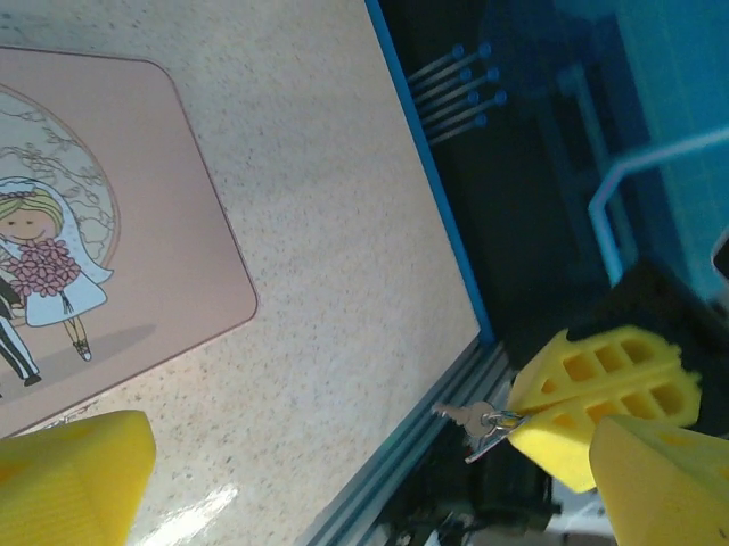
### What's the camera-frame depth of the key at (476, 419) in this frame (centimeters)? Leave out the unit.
17.4

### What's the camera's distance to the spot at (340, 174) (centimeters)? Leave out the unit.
53.4

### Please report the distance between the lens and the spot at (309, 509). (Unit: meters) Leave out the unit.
0.395

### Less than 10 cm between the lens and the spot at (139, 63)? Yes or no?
no

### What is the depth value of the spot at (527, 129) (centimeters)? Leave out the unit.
65.7

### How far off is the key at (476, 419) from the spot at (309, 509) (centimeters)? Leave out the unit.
28.5

